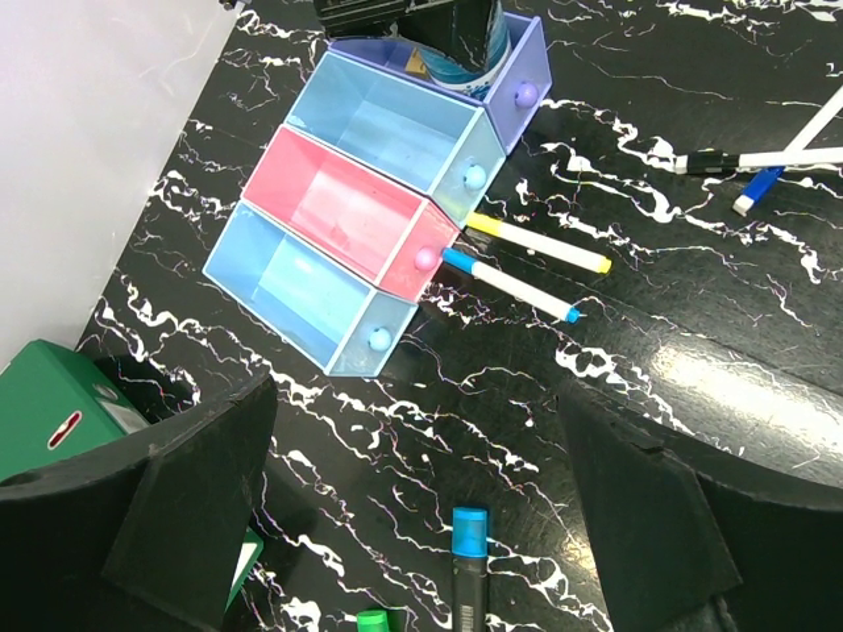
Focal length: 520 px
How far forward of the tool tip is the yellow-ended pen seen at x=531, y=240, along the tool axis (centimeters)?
23.7 cm

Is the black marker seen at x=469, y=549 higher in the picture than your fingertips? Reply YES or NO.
NO

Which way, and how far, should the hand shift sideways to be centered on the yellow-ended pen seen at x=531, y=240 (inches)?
Right 3.4 in

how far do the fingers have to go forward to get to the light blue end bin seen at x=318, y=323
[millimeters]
225 mm

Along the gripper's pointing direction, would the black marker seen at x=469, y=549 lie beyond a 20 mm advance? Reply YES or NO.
YES

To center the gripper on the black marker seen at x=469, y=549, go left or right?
Right

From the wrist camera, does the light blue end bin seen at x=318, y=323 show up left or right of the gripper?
Left

